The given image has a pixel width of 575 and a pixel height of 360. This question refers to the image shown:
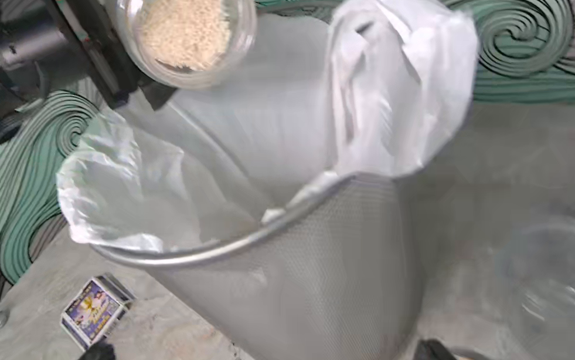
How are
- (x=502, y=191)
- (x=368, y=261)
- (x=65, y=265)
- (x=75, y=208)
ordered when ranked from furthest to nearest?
(x=65, y=265), (x=502, y=191), (x=368, y=261), (x=75, y=208)

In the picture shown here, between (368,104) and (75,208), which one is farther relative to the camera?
(75,208)

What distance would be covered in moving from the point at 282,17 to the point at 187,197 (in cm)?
18.5

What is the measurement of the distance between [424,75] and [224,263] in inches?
5.97

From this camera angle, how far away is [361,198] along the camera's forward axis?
249mm

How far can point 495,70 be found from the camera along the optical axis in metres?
0.570

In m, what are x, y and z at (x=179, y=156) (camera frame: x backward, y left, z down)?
(-0.376, 0.105, -0.023)

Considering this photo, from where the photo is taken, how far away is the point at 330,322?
1.030ft

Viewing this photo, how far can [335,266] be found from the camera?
270 millimetres

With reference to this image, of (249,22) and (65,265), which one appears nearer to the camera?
(249,22)

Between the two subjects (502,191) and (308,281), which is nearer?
(308,281)

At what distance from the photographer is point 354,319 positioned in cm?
33.0

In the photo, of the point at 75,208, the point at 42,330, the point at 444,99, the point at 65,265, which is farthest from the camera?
the point at 65,265

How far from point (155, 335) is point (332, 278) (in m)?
0.351

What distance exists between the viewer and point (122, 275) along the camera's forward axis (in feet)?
2.005

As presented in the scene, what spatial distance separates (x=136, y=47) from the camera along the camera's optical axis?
226 mm

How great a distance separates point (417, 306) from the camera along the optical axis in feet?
1.378

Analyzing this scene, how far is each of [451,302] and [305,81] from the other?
0.859ft

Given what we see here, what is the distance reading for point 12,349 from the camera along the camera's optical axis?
2.031ft

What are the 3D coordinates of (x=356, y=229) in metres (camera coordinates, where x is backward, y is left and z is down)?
(-0.261, -0.043, 0.028)

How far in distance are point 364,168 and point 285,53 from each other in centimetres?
22.2

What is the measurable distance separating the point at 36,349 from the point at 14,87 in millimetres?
493

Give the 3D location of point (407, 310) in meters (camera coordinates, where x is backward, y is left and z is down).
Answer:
(-0.394, -0.110, 0.111)
